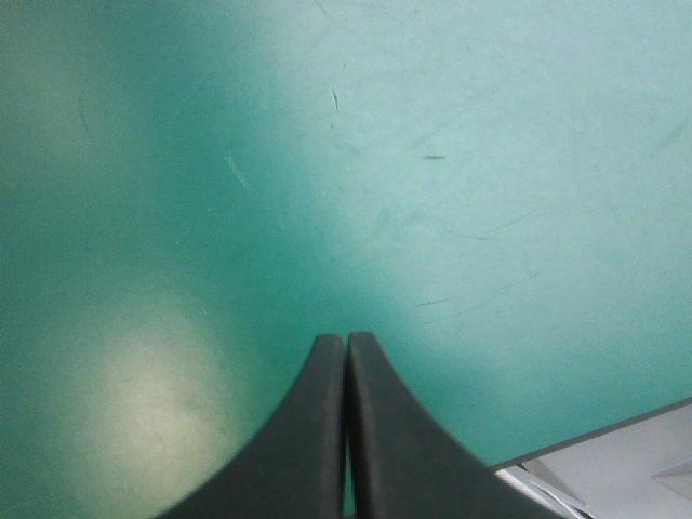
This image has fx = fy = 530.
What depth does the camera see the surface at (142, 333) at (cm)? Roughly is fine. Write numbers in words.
Twenty-two centimetres
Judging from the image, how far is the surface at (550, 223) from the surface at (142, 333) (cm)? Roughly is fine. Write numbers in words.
Seventeen centimetres
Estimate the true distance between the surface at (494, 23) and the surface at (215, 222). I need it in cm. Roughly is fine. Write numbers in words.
Fifteen centimetres
